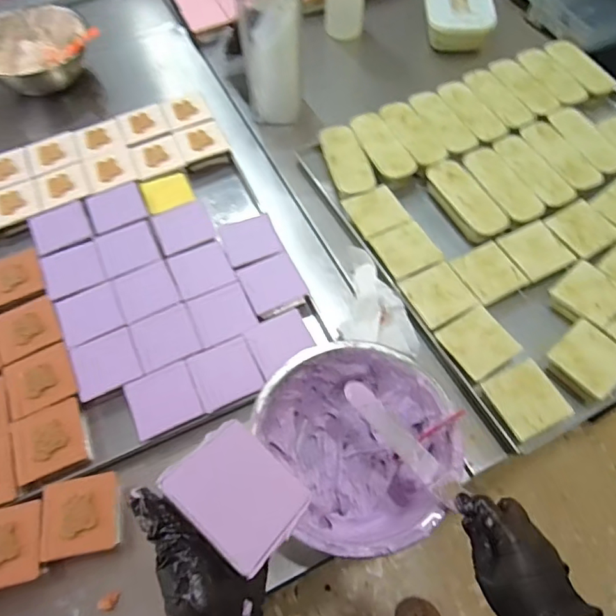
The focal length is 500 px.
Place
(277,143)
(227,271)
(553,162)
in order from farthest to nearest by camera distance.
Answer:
1. (277,143)
2. (553,162)
3. (227,271)

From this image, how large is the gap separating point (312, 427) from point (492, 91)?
67.0cm

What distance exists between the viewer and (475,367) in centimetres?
63.8

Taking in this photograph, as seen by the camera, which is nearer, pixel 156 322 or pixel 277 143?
pixel 156 322

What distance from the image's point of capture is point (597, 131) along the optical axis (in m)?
0.82

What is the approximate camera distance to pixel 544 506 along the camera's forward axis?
121.1 centimetres

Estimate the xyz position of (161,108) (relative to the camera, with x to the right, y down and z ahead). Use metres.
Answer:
(-0.265, -0.363, 0.900)

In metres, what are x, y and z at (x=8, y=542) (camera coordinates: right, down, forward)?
(-0.335, 0.263, 0.554)

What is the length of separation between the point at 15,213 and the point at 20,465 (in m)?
0.42

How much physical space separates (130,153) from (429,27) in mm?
638

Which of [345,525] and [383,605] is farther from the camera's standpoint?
[383,605]

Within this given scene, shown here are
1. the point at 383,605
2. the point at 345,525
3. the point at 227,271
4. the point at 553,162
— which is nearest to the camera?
the point at 345,525

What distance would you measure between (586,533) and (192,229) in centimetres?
114.5

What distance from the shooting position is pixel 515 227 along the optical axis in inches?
29.77

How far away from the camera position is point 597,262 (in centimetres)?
71.3

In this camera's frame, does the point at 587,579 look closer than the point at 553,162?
No

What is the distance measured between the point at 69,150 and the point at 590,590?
1.43 m

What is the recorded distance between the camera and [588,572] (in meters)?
1.16

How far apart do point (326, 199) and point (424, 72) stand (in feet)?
1.32

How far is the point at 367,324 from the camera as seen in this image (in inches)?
26.98

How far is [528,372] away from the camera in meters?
0.62

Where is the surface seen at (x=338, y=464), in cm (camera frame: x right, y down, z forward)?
(3.6, 18.8, 59.5)

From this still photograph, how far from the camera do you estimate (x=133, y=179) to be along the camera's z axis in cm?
82.0
